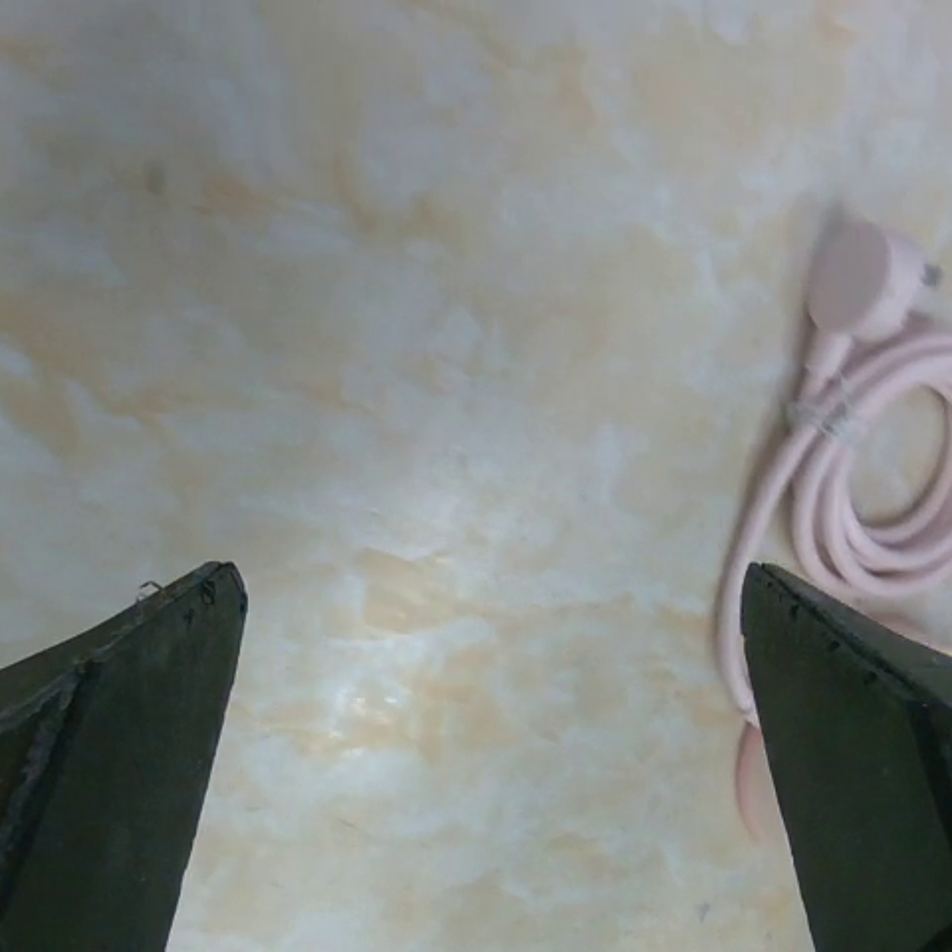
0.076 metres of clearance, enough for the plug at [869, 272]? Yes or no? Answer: yes
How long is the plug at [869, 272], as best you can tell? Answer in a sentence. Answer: In the real world, the longest dimension of the plug at [869, 272] is about 0.049 metres.
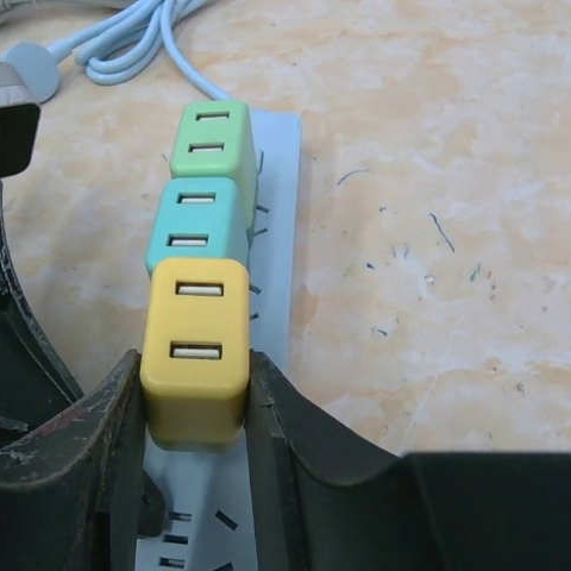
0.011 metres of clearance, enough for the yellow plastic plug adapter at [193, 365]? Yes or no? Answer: no
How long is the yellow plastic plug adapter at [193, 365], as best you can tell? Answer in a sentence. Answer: In the real world, the longest dimension of the yellow plastic plug adapter at [193, 365] is about 0.048 metres.
